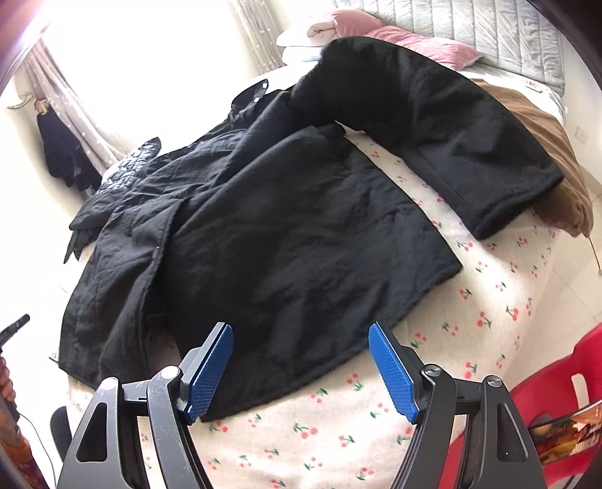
<question>Distance of the spot at (350, 202) from the lens in millimetres?</question>
<answer>208 mm</answer>
<question>Point to a coat, then give the depth in millimetres.</question>
<answer>(286, 233), 215 mm</answer>
<question>Which one is farther, camera-wise: the spot at (159, 175) or the spot at (300, 442)?</question>
<answer>the spot at (159, 175)</answer>
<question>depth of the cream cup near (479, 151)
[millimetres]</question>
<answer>not in frame</answer>
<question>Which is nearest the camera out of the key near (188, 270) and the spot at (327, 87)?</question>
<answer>no key in view</answer>
